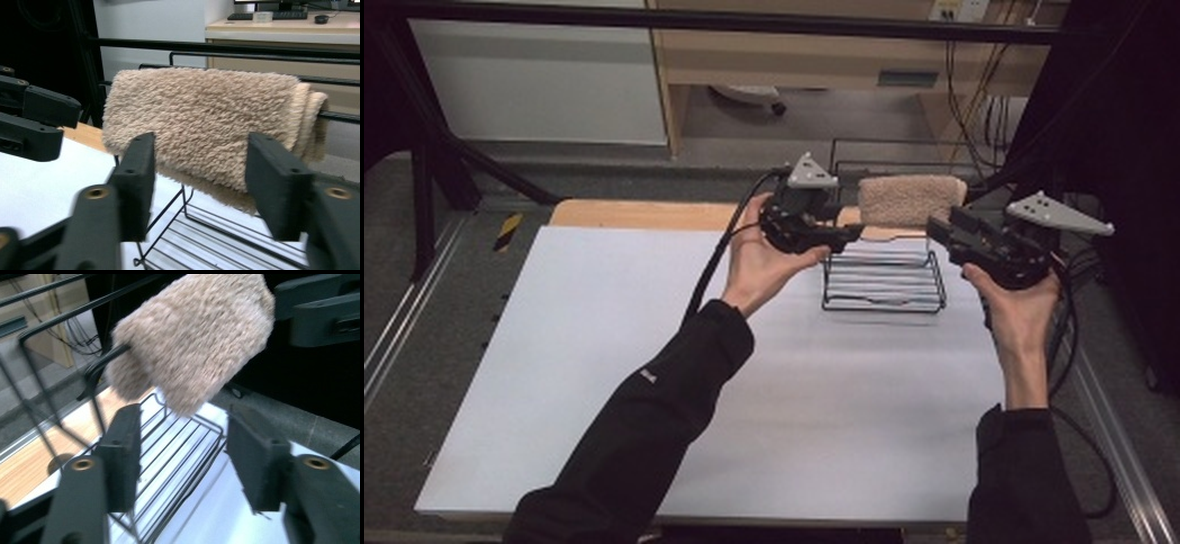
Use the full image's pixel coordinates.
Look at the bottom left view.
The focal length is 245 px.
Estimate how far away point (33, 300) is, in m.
1.245
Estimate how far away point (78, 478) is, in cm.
6.5
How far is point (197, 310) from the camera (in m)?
0.130
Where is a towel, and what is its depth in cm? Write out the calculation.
Location: (192, 342)
Edges: (159, 293), (225, 383)
Apparent size = √((225 - 159)² + (383 - 293)²) = 112 px
Actual size ≈ 6.0 cm
Depth = focal length × actual size / apparent size = 245 × 6.0 / 112 = 13.1 cm
